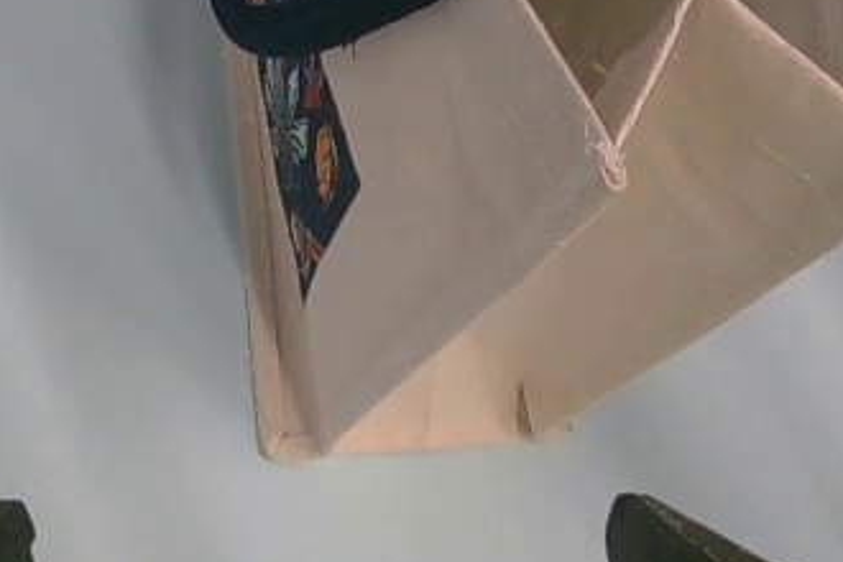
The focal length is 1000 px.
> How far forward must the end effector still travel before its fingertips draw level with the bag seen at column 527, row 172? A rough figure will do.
11 cm.
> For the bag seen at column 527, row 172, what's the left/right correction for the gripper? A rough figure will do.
Right 5 cm.
